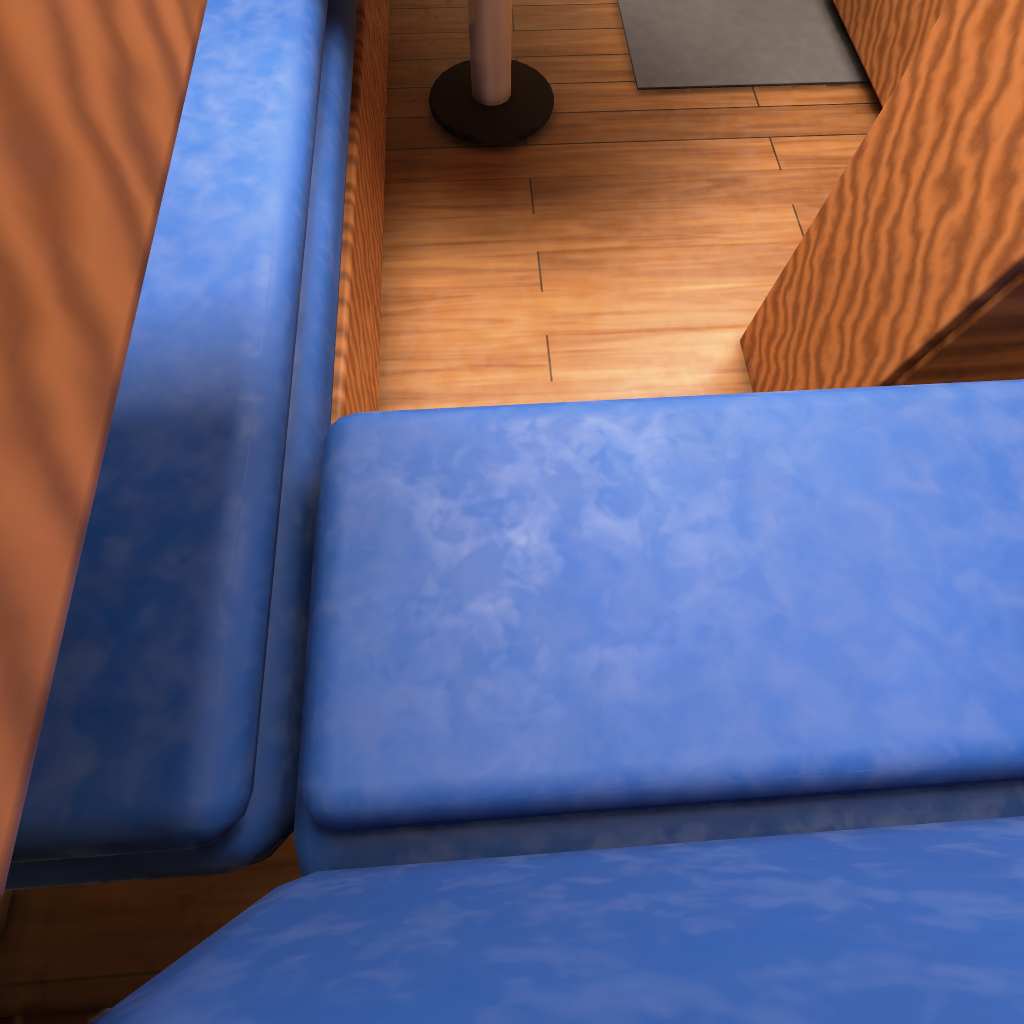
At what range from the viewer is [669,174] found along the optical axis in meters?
1.478

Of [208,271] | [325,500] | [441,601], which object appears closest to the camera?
[441,601]

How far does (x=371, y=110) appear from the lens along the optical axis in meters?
1.248

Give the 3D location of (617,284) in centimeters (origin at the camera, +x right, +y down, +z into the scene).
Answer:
(26.1, -56.2, 133.8)

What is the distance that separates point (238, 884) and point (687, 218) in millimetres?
1732

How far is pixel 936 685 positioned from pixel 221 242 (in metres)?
0.863

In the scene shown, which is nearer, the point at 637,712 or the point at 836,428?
the point at 637,712

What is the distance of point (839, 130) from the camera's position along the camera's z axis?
5.086 feet

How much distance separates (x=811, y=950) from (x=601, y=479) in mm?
375

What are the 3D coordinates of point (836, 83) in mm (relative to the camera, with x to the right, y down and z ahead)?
(966, -1276, 1612)

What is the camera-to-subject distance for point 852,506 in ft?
1.722

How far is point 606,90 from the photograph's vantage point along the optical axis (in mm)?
1601

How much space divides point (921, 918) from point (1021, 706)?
0.322 metres

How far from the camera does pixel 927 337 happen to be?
2.413ft

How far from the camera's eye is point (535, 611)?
19.08 inches

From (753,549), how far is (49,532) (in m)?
0.507

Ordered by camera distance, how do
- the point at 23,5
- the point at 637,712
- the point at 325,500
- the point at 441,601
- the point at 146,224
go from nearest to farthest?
1. the point at 23,5
2. the point at 146,224
3. the point at 637,712
4. the point at 441,601
5. the point at 325,500

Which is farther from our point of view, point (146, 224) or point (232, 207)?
point (232, 207)

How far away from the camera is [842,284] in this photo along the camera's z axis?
0.902 m

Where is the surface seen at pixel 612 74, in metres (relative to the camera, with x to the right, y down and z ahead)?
(0.302, -1.315, 1.627)

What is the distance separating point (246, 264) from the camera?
624mm

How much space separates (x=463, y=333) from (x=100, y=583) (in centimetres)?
96.3

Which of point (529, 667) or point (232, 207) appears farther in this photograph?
point (232, 207)
